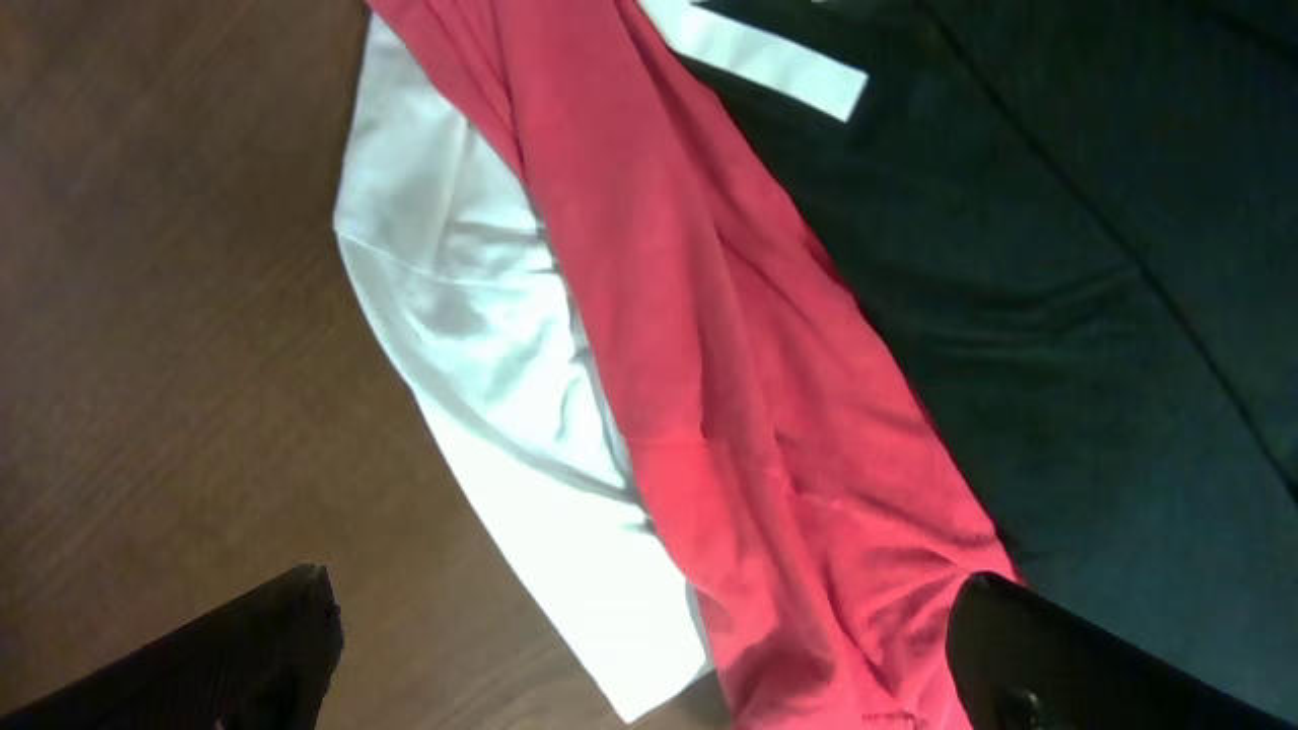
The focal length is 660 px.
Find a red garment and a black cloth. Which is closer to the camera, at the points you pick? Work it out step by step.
Red garment: at (822, 526), depth ≈ 22.6 cm
Black cloth: at (1043, 193), depth ≈ 19.8 cm
Depths: 19.8 < 22.6
Closer: black cloth
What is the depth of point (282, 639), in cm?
8.0
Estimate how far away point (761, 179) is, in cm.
21.6
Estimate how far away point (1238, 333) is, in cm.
19.3
